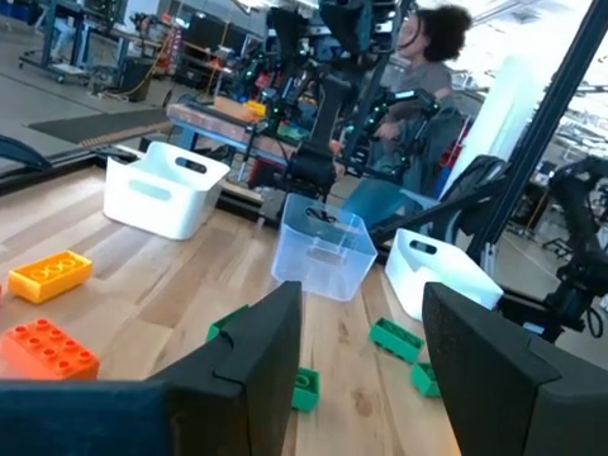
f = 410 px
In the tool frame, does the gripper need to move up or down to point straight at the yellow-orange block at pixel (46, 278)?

down

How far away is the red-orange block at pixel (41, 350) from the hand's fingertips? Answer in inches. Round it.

12

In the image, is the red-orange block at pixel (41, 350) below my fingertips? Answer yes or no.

Yes

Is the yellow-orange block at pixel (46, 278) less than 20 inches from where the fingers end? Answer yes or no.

Yes

